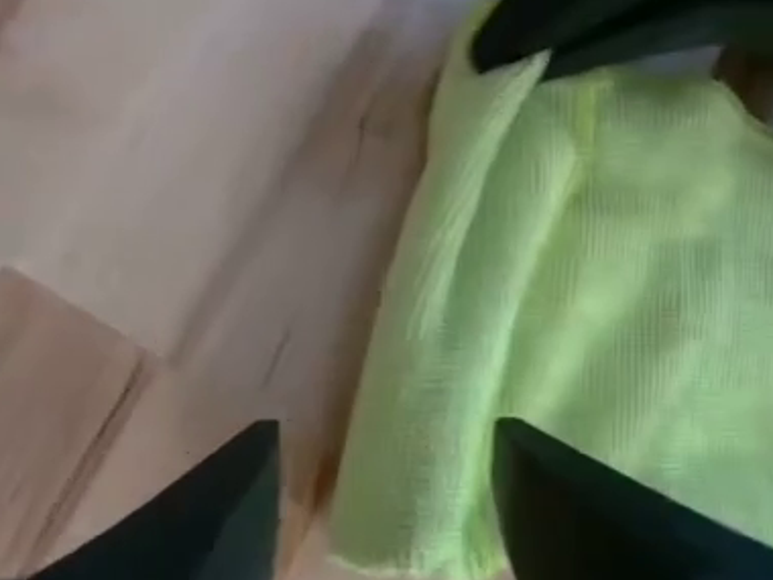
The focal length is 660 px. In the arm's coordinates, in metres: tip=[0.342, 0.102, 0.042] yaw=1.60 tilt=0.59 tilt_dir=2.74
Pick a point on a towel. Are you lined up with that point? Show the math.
Towel: pixel (625, 314)
Spot straight below the gripper: (319, 449)
Offset right in the image: about 0.081 m
Offset up in the image: about 0.034 m
Image right, in the arm's axes = (cos(yaw), sin(yaw)) = (cos(1.60), sin(1.60)) = (-0.029, 1.000)
Image up, in the arm's axes = (-sin(yaw), cos(yaw)) = (-1.000, -0.029)
Move = offset right * image right + offset up * image up = 0.081 * (-0.029, 1.000) + 0.034 * (-1.000, -0.029) = (-0.036, 0.080) m
Goal = tip + move = (0.342, 0.102) + (-0.036, 0.080) = (0.306, 0.182) m
Distance to move = sqrt((-0.036)^2 + 0.080^2) = 0.088 m
Lined up (within 0.02 m)? 0.088 >= 0.02, so no
